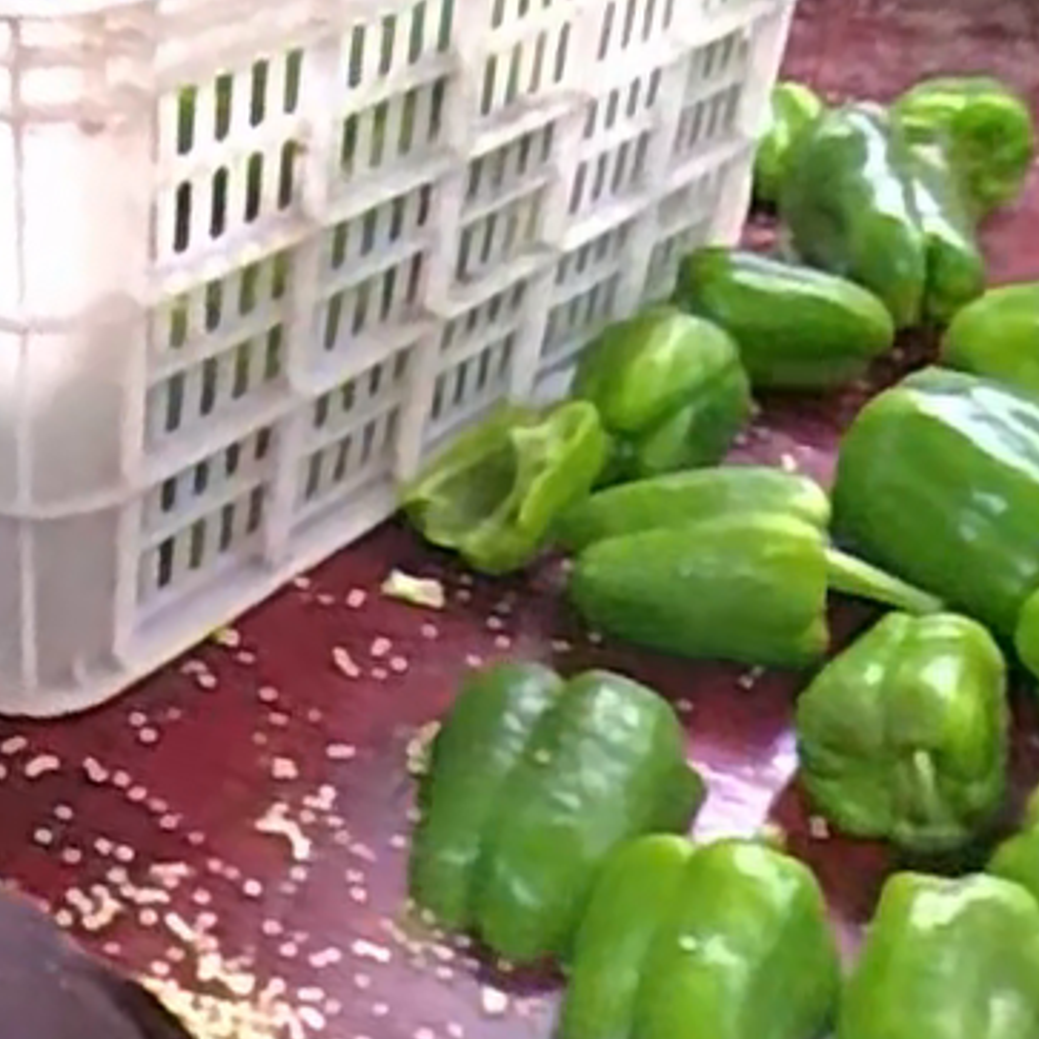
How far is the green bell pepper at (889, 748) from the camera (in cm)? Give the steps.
Edges: (904, 612), (905, 853)
Physical size ≈ 8.7 cm
Size in the image = √((905 − 904)² + (853 − 612)²) = 241 px
Focal length ≈ 1870 px
Depth = focal length × physical size ÷ size in the image = 1870 × 8.7 ÷ 241 = 67.5 cm
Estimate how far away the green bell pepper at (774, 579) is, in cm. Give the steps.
Edges: (569, 603), (942, 603)
Physical size ≈ 14.6 cm
Size in the image = 942 − 569 = 373 px
Depth = focal length × physical size ÷ size in the image = 1870 × 14.6 ÷ 373 = 73.2 cm
